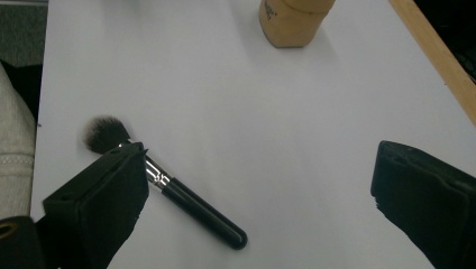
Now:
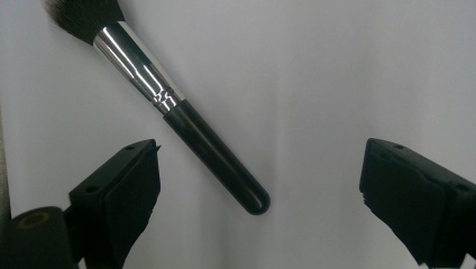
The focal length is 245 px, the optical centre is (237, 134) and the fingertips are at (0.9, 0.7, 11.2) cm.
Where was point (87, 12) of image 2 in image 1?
[109, 136]
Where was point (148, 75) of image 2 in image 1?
[149, 166]
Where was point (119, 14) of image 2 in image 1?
[127, 135]
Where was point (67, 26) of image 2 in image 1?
[97, 146]
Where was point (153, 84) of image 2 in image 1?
[153, 171]
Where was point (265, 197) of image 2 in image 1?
[243, 235]
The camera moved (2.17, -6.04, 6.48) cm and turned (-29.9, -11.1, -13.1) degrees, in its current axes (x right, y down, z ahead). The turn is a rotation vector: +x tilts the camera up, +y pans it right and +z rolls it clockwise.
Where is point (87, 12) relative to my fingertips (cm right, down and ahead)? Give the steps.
In image 1: (109, 136)
Lens distortion: small
With the camera's turn undone = (109, 136) rotated by (29.9, 11.1, 13.1) degrees = (167, -26)
Parallax in x = 167 − 87 = 80 px
Pixels from centre = 167 − 237 = -70 px
Depth = (focal length × move right − pixels from centre × move ahead) / parallax = (245 × 2.17 − (-70) × 6.48) / 80 = (531.65 − (-453.6)) / 80 = 985.25 / 80 = 12.3 cm
Right of the camera ≈ -7.7 cm
Down from the camera ≈ -6.2 cm
From the fingertips = (right, down, depth) − fingertips = (-7.7, -6.2, 12.3) − (0.9, 0.7, 11.2) = (-8.6, -6.9, 1.1) cm
If I closed now, would that point be between the fingertips? no
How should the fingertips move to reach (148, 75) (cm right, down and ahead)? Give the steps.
In image 1: (149, 166)
Lens distortion: small
With the camera's turn undone = (149, 166) rotated by (29.9, 11.1, 13.1) degrees = (205, 18)
Parallax in x = 205 − 148 = 57 px
Pixels from centre = 205 − 237 = -32 px
Depth = (focal length × move right − pixels from centre × move ahead) / parallax = (245 × 2.17 − (-32) × 6.48) / 57 = (531.65 − (-207.36)) / 57 = 739.01 / 57 = 13.0 cm
Right of the camera = (x − centre x) × depth / focal length = (148 − 237) × 13.0 / 245 = -4.7 cm
Down from the camera = (y − centre y) × depth / focal length = (75 − 134) × 13.0 / 245 = -3.1 cm
From the fingertips = (right, down, depth) − fingertips = (-4.7, -3.1, 13.0) − (0.9, 0.7, 11.2) = (-5.6, -3.8, 1.8) cm
If I closed now, would that point be between the fingertips? no
